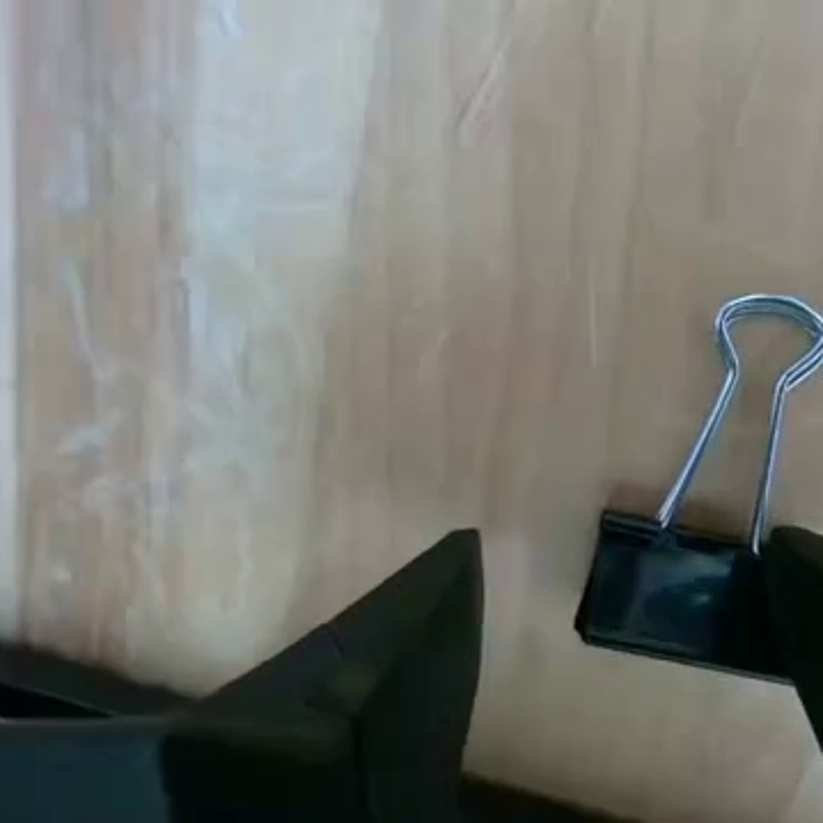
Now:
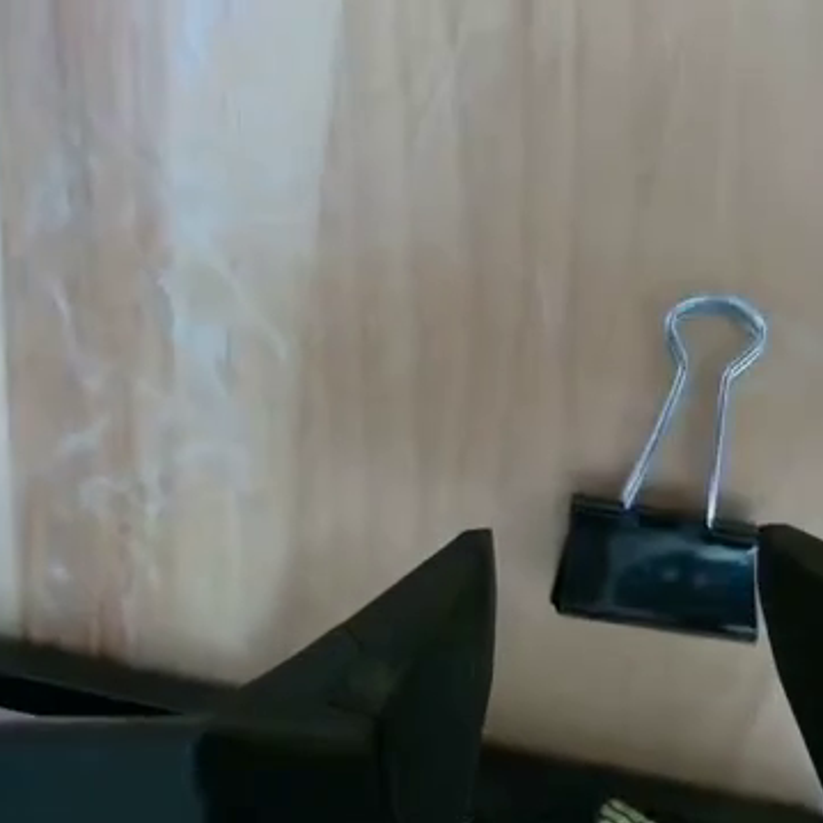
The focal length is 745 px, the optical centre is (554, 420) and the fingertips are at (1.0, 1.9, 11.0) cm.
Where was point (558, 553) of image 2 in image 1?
[585, 576]
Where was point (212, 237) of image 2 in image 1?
[236, 224]
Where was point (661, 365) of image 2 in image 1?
[713, 376]
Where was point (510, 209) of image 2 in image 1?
[560, 204]
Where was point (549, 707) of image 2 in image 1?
[574, 752]
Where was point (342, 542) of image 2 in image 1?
[358, 557]
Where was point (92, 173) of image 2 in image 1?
[113, 152]
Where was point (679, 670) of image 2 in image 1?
[717, 716]
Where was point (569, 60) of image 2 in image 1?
[636, 53]
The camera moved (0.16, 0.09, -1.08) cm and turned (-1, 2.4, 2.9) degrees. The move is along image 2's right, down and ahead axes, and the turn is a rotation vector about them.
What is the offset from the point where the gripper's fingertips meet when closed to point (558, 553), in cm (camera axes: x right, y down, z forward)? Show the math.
Match in image 1: (585, 576)
Lens distortion: small
Corrected for the turn = (585, 576) rotated by (1, -2.4, -2.9) degrees = (561, 561)
Shift in y = 561 − 553 = 8 px, too small to triangulate
Depth by eye ≈ 12.9 cm
Right of the camera = (x − centre x) × depth ÷ focal length = (558 − 554) × 12.9 ÷ 745 = 0.1 cm
Down from the camera = (y − centre y) × depth ÷ focal length = (553 − 420) × 12.9 ÷ 745 = 2.3 cm
Offset = (right, down, depth) − fingertips = (0.1, 2.3, 12.9) − (1.0, 1.9, 11.0) = (-0.9, 0.4, 1.9) cm
Between the fingers? no
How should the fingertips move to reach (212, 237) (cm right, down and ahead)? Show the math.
Match in image 1: (236, 224)
Lens distortion: small
Corrected for the turn = (236, 224) rotated by (1, -2.4, -2.9) degrees = (187, 224)
Shift in x = 187 − 212 = -25 px
Pixels from centre = 187 − 554 = -367 px
Depth = (focal length × move right − pixels from centre × move ahead) ÷ shift = (745 × 0.16 − (-367) × (-1.08)) ÷ (-25) = (119.2 − 396.36) ÷ (-25) = -277.16 ÷ (-25) = 11.1 cm
Right of the camera = (x − centre x) × depth ÷ focal length = (212 − 554) × 11.1 ÷ 745 = -5.1 cm
Down from the camera = (y − centre y) × depth ÷ focal length = (237 − 420) × 11.1 ÷ 745 = -2.7 cm
Offset = (right, down, depth) − fingertips = (-5.1, -2.7, 11.1) − (1.0, 1.9, 11.0) = (-6.1, -4.6, 0.1) cm
Between the fingers? no
